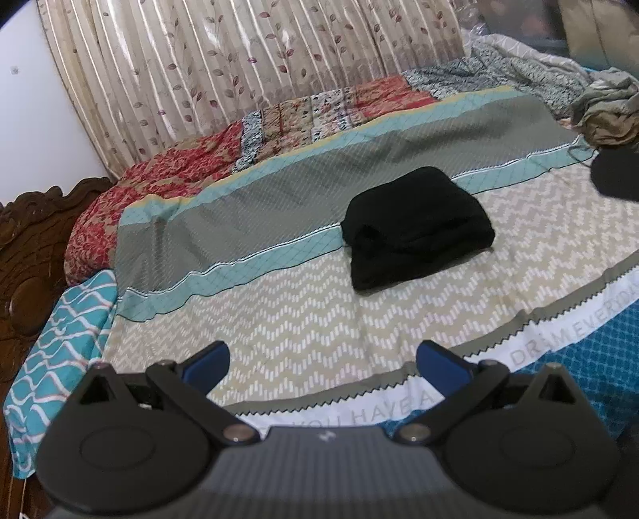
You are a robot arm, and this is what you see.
farther one between the bed @ (304, 327) and the spot at (387, 152):
the spot at (387, 152)
3D distance between the bed @ (304, 327) and the spot at (256, 98):
117.2 centimetres
farther of the spot at (196, 162) and the spot at (547, 207):
the spot at (196, 162)
nearer to lens (the spot at (241, 300) / the spot at (256, 98)):
the spot at (241, 300)
